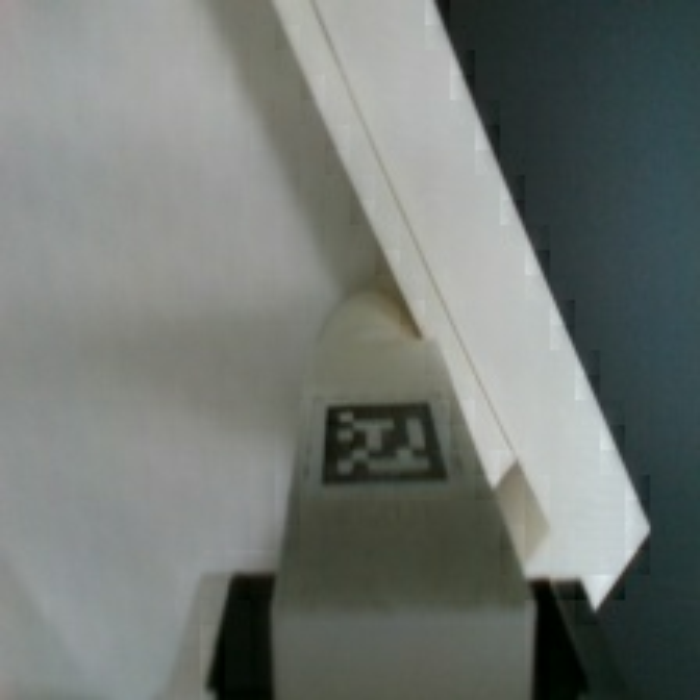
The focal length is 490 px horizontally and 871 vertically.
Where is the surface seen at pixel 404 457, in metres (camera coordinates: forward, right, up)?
(0.080, 0.008, -0.010)

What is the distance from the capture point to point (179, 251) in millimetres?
138

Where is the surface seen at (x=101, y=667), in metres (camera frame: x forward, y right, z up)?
(0.157, -0.081, -0.058)

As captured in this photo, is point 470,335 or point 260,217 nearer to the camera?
point 470,335

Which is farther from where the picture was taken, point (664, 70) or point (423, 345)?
point (664, 70)

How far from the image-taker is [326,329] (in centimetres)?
13.3

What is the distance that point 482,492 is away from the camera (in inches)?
2.90

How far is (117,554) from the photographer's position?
152 millimetres

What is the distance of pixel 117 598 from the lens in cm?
15.4

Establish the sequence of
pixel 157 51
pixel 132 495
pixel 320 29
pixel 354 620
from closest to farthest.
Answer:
pixel 354 620
pixel 320 29
pixel 157 51
pixel 132 495

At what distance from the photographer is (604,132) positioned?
14.0 centimetres

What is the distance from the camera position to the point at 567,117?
139 mm

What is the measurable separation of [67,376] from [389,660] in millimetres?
120

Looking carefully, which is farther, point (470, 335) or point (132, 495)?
point (132, 495)

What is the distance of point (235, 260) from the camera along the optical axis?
0.139 metres

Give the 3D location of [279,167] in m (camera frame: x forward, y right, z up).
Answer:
(0.135, -0.021, 0.027)

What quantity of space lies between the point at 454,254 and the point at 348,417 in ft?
0.129

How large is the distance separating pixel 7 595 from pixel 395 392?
13.2 cm

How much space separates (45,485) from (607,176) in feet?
0.564

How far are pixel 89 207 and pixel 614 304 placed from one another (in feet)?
0.495

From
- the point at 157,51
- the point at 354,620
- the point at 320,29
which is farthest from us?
the point at 157,51

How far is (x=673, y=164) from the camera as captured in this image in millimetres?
142
